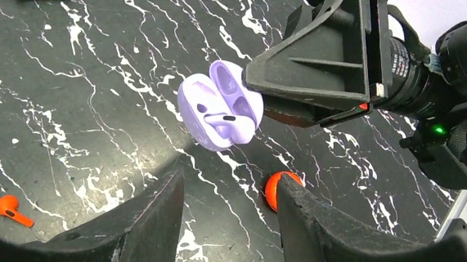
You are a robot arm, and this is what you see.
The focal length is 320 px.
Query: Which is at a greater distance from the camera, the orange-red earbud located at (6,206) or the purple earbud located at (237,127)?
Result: the orange-red earbud
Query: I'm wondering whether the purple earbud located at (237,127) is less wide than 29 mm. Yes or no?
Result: yes
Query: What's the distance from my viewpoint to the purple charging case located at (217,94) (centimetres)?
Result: 19.6 cm
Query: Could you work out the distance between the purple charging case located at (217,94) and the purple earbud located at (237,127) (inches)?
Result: 1.1 in
